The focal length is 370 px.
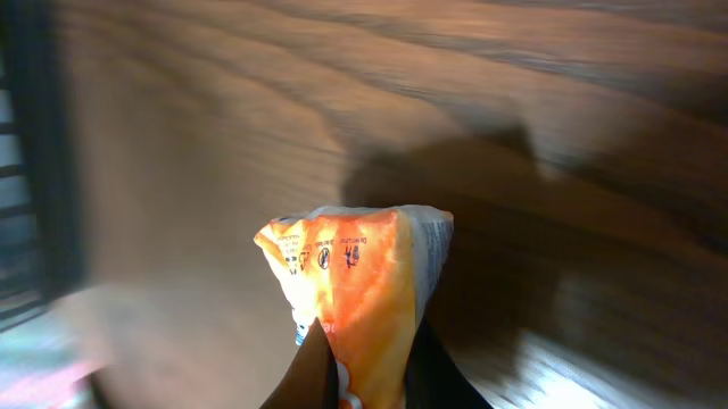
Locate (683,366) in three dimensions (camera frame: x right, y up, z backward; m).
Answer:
(0.062, -0.031, -0.070)

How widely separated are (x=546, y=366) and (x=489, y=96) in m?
0.065

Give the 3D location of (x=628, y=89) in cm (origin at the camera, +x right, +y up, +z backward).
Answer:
(4.9, 2.1, -6.7)

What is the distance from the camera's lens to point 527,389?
0.092m

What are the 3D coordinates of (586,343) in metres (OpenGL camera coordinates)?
(0.050, -0.031, -0.081)

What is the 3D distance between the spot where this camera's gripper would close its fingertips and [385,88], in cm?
6.8

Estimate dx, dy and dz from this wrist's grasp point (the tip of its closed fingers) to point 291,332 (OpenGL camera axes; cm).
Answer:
(-2.9, -2.1, -6.3)

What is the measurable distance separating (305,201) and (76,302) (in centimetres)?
52.6

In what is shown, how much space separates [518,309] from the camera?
0.089 m

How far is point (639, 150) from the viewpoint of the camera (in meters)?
0.068

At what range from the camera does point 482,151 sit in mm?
88

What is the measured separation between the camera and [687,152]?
64 millimetres

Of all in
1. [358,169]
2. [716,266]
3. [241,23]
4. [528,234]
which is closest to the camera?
[716,266]

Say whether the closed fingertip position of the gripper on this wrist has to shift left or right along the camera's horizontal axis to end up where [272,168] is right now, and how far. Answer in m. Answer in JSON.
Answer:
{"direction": "left", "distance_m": 0.034}

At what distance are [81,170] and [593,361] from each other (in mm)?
411

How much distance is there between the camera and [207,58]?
0.160 meters

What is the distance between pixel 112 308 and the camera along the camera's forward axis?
36.7cm

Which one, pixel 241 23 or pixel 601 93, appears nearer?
pixel 601 93

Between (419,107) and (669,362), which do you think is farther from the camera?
(419,107)

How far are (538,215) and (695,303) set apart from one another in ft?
0.101

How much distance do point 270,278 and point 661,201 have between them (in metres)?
0.137

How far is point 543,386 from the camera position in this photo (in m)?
0.089

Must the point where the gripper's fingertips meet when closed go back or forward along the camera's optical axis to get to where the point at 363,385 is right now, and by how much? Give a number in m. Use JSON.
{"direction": "back", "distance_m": 0.034}

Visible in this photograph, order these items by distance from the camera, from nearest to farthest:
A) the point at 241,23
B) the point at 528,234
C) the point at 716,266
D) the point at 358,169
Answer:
the point at 716,266
the point at 528,234
the point at 358,169
the point at 241,23

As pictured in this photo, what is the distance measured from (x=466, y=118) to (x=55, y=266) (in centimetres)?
43.0

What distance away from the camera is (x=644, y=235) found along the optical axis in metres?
0.070
